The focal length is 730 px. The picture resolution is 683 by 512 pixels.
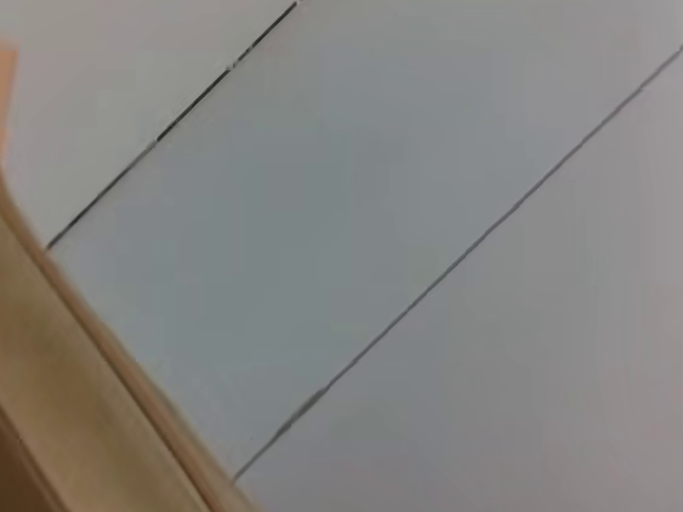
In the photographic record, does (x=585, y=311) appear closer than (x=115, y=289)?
Yes

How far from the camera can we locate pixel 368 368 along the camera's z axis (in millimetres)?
557

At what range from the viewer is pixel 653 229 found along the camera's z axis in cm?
52.2

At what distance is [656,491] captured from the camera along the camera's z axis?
1.561 feet

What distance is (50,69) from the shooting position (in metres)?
0.692

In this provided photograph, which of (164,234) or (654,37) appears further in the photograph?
(164,234)

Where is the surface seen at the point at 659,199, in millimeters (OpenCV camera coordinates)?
(225, -40, 526)

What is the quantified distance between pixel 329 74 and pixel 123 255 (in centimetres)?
25.9

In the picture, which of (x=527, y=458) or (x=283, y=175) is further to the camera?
(x=283, y=175)

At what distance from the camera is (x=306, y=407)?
55.7 cm

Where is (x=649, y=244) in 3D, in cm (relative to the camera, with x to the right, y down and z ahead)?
(21.6, -0.8, 52.0)

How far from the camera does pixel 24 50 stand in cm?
67.5

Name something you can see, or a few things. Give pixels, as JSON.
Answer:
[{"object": "khaki food bag", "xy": [50, 424]}]

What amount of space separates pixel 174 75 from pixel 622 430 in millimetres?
527

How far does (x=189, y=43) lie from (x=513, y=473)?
19.81 inches

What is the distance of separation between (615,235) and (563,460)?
0.162 meters

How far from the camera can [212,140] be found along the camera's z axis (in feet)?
2.364

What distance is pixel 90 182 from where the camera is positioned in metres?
0.766
